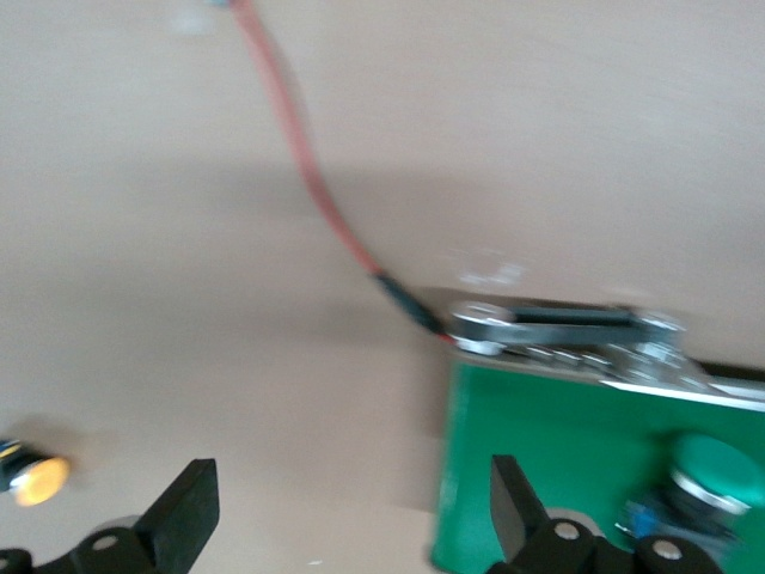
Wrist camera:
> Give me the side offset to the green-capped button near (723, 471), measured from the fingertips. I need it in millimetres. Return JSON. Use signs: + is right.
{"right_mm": 184}
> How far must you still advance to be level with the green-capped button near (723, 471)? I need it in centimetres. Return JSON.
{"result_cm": 7.0}
